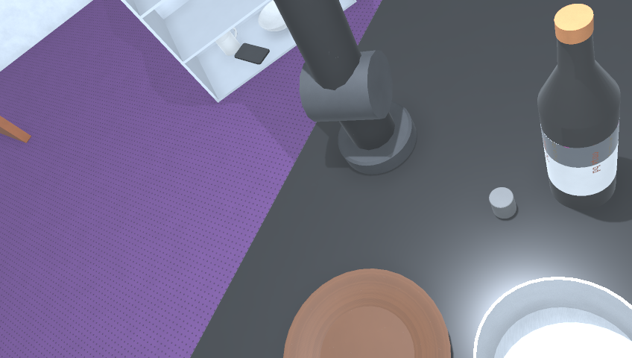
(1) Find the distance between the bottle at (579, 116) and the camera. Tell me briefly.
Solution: It's 51.4 centimetres away.
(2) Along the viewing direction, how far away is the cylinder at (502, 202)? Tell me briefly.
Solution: I'd say 67.9 centimetres.
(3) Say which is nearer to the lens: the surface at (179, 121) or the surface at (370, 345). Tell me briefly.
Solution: The surface at (370, 345), by the look of it.
